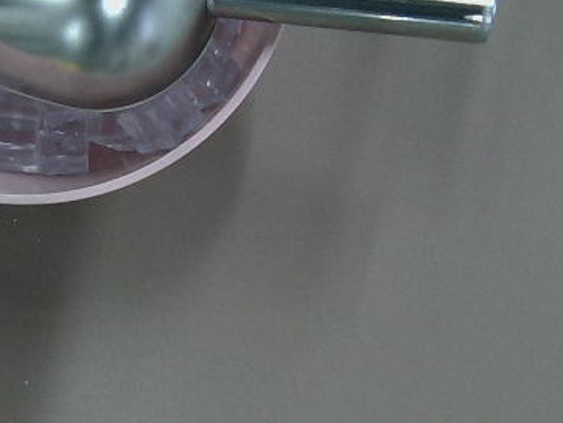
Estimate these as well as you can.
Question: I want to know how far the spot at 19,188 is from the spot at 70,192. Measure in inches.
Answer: The distance is about 1.0 inches.

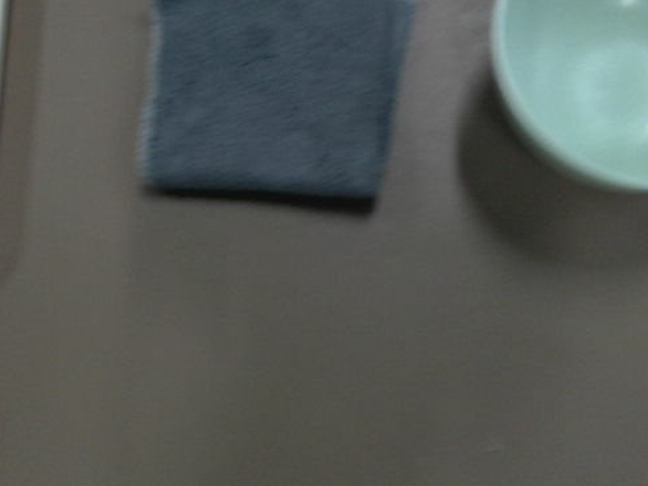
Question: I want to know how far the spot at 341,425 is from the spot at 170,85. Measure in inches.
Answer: The distance is about 7.6 inches.

